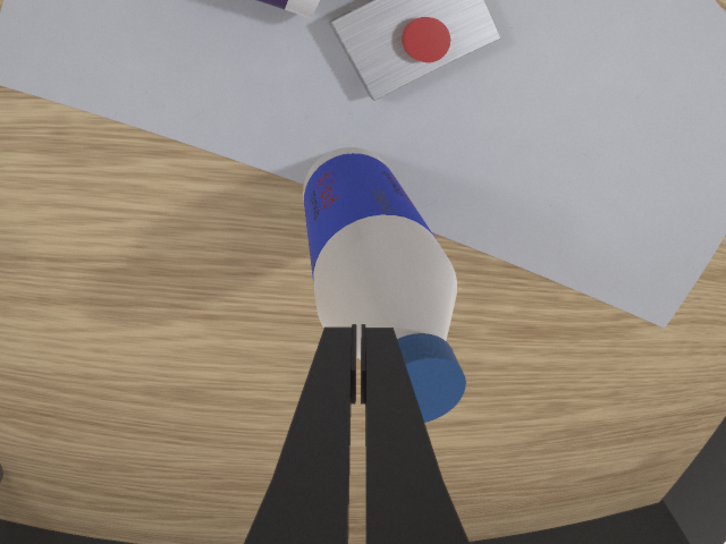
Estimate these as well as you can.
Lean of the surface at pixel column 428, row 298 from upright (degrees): 25
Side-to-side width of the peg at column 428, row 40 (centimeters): 2.7
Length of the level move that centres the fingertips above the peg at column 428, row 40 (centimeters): 8.9
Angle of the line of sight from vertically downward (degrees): 31
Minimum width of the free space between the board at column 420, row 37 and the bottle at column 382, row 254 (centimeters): 3.4
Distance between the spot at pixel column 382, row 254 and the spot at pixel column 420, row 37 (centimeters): 14.2
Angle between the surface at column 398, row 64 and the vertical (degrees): 90
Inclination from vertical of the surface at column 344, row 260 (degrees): 24
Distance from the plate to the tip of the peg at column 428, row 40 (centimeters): 0.9
